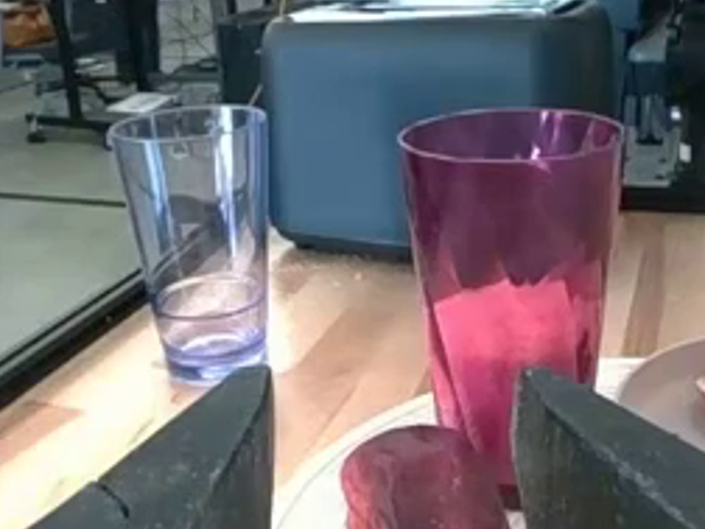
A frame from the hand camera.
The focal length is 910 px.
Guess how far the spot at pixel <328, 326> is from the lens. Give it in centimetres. Around 58.5 cm.
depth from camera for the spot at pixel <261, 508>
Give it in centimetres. 9.3 cm.
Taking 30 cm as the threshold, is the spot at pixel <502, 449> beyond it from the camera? Yes
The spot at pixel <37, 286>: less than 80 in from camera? No
